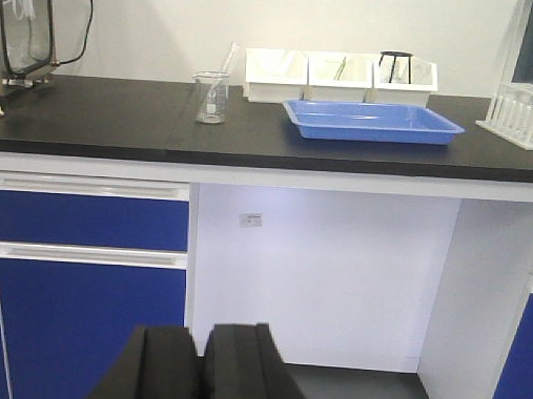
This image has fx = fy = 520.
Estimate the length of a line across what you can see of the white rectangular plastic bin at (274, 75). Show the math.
Physical span ≈ 14.9 cm
Endpoints: (246, 74), (306, 77)
Apparent span = √((306 − 246)² + (77 − 74)²) = 60 px
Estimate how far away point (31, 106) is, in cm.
116.1
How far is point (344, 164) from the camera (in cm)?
89.6
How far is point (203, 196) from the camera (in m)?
1.330
